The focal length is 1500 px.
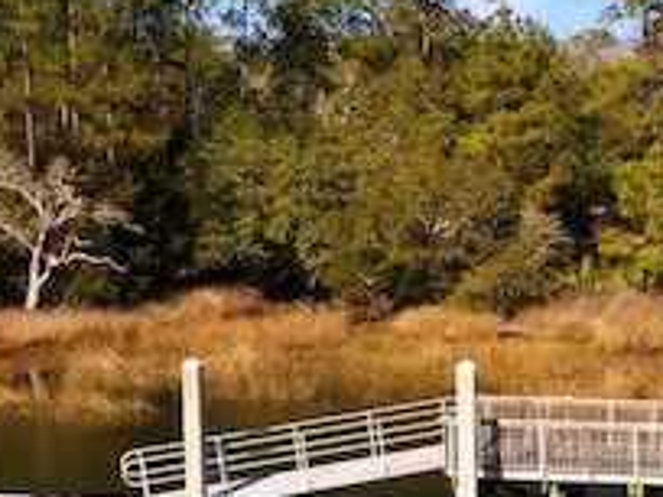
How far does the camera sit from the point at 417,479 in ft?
88.2

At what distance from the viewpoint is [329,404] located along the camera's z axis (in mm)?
34059

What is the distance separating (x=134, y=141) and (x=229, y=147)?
11.1ft

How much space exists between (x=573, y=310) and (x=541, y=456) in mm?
21897

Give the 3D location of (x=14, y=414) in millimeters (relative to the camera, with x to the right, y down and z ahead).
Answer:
(-6881, 3638, 33878)

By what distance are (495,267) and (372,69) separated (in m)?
18.4

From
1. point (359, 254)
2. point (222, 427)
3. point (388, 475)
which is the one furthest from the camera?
point (359, 254)

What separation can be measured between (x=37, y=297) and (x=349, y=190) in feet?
34.7

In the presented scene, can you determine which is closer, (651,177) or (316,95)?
(651,177)

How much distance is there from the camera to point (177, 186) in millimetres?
52510

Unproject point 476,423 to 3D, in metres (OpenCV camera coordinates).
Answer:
(2.05, 2.49, 21.17)

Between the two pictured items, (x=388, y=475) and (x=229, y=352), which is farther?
(x=229, y=352)

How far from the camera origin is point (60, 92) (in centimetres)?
5015

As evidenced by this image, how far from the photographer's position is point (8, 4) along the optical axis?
5162 cm

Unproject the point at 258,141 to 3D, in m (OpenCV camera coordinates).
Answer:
(-2.45, -3.67, 52.09)

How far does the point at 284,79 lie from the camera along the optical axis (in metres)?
65.4

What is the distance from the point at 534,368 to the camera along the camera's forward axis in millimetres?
35474

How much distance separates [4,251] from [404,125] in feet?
46.2

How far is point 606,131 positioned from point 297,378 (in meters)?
20.8

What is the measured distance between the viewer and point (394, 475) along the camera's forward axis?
74.7 ft

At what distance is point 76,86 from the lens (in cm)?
5128

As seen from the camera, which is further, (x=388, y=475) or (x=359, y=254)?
(x=359, y=254)

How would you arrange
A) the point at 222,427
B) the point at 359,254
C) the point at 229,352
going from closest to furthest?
1. the point at 222,427
2. the point at 229,352
3. the point at 359,254
